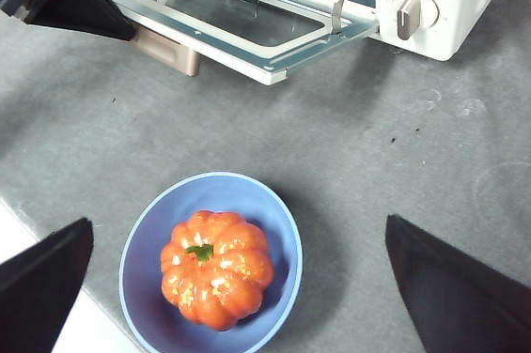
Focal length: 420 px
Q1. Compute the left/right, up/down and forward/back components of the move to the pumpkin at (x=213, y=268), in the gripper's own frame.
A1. Left: 1.7cm, down: 12.3cm, forward: 13.2cm.

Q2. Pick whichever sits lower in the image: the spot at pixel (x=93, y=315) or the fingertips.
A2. The spot at pixel (x=93, y=315).

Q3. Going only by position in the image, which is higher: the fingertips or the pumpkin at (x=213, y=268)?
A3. The fingertips.

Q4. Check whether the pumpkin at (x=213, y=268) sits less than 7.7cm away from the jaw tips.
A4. No.

